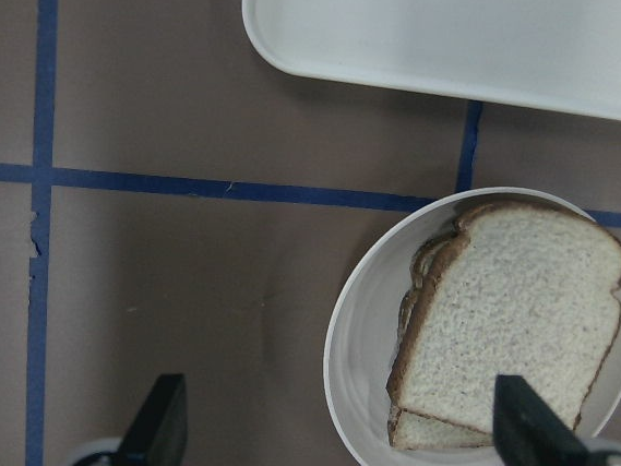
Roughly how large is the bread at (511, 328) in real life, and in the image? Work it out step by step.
Real size ≈ 13.6 cm
Edges: (476, 430), (553, 208)
Size in the image = √((553 − 476)² + (430 − 208)²) = 235 px
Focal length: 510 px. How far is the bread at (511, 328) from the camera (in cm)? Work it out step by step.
Depth = focal length × real size ÷ size in the image = 510 × 13.6 ÷ 235 = 29.5 cm
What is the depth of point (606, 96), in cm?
30.8
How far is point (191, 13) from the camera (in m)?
0.268
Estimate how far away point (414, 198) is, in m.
0.305
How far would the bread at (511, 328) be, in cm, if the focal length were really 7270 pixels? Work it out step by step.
Depth = focal length × real size ÷ size in the image = 7270 × 13.6 ÷ 235 = 420.7 cm
